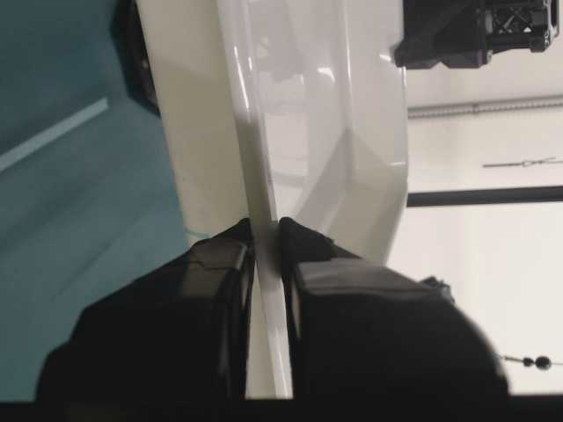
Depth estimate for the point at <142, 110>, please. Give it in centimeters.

Roughly 70.8 cm.

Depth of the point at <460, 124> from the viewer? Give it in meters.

Estimated at 1.407 m.

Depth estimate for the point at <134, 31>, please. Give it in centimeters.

67.0 cm or so.

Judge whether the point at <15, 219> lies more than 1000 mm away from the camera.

No

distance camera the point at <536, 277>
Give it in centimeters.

It's about 155.9 cm away.

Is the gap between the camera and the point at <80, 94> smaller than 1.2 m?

Yes

